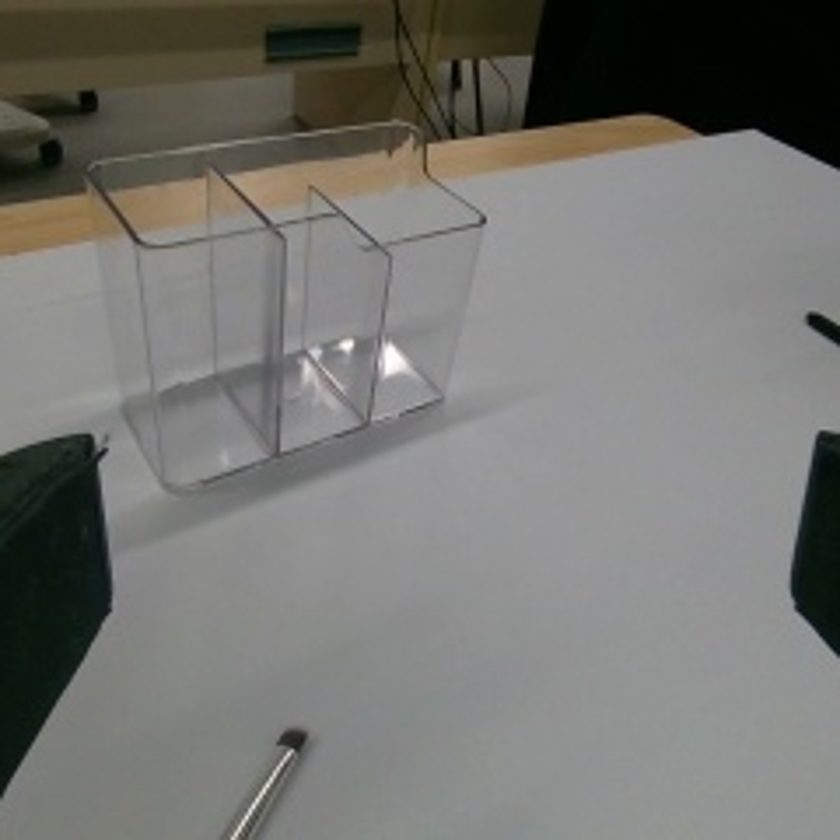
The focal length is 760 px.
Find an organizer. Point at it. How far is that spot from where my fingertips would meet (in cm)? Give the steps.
Where the fingertips would meet: at (437, 470), depth ≈ 11.4 cm
Organizer: at (292, 243), depth ≈ 23.2 cm
Forward = object depth - fingertip depth = 23.2 - 11.4 = 11.8 cm
Right of the fingertips ≈ -3.4 cm
Down from the fingertips ≈ -6.1 cm
Total distance = √(forward² + right² + down²) = √(11.8² + (-3.4)² + (-6.1)²) = 13.7 cm
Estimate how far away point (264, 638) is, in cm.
23.4
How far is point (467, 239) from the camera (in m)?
0.27
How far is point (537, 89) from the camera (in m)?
1.58
